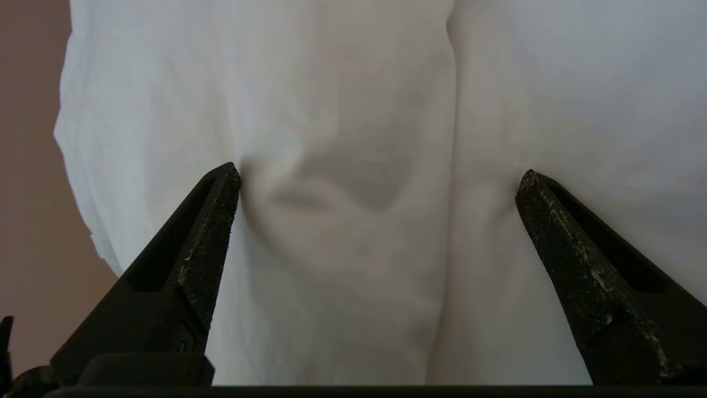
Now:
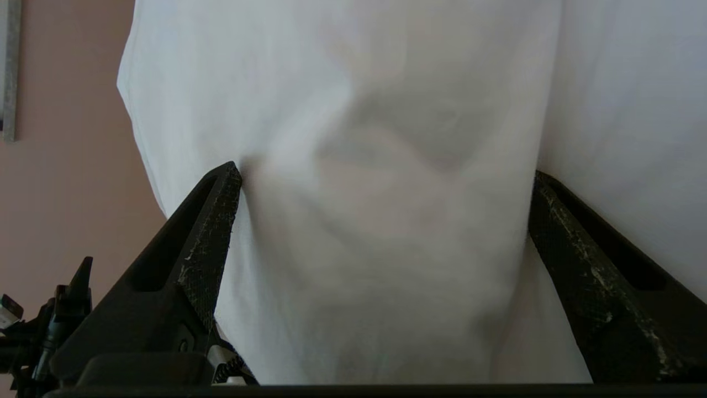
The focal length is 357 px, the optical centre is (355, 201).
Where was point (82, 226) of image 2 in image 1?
out of view
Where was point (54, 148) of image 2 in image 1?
out of view
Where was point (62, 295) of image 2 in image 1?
out of view
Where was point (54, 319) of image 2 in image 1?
out of view
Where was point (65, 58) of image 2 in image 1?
out of view
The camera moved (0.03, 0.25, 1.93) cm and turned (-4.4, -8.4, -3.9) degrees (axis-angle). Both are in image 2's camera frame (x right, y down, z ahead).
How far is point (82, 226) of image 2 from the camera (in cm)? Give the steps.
Match in image 1: out of view, so can't triangulate
Depth by eye ≈ 87.4 cm
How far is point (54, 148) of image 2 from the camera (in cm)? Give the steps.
Match in image 1: out of view, so can't triangulate
Depth by eye ≈ 86.1 cm
